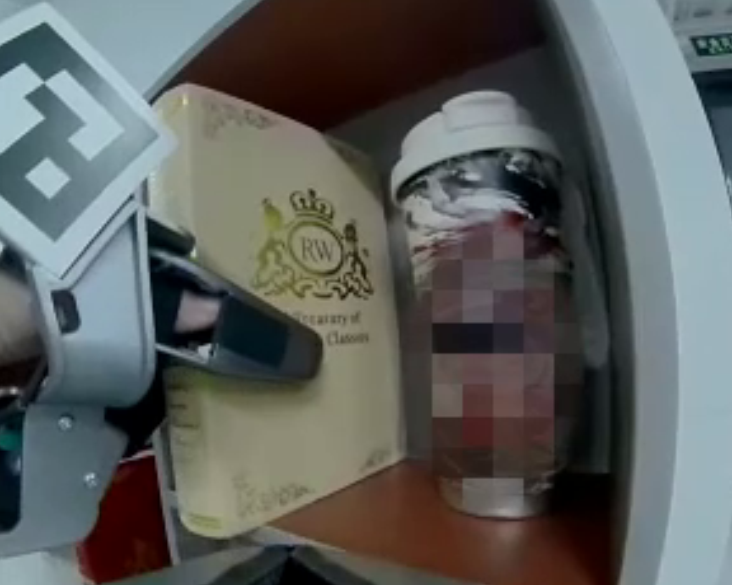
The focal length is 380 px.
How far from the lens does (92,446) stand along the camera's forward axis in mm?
111

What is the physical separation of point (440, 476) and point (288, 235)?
14.9cm

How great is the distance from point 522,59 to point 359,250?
16.3 centimetres

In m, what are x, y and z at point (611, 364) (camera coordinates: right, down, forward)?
(0.134, 0.035, 0.193)

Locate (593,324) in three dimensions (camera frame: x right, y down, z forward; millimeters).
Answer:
(120, 14, 193)

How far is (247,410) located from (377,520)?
0.270 ft

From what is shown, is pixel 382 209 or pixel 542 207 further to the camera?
pixel 382 209

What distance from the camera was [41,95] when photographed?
0.096 metres

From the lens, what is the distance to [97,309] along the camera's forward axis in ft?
0.338

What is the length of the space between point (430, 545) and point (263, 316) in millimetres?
118

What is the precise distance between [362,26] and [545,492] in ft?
0.845

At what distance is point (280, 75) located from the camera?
23.4 cm

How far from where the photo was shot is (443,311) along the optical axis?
0.574ft

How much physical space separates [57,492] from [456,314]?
6.96 inches

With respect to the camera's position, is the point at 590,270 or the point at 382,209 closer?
the point at 590,270

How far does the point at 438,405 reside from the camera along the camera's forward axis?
0.588ft

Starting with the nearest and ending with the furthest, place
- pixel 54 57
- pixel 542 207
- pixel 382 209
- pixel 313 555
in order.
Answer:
pixel 313 555 → pixel 54 57 → pixel 542 207 → pixel 382 209

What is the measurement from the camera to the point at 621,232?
0.098 metres

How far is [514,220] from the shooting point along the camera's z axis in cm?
16.2

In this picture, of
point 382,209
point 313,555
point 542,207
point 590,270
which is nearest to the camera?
point 313,555

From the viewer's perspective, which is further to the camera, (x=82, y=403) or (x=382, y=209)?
(x=382, y=209)

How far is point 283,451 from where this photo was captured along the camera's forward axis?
178mm

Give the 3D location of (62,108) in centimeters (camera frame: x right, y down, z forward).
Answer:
(-9.7, -6.6, 10.1)
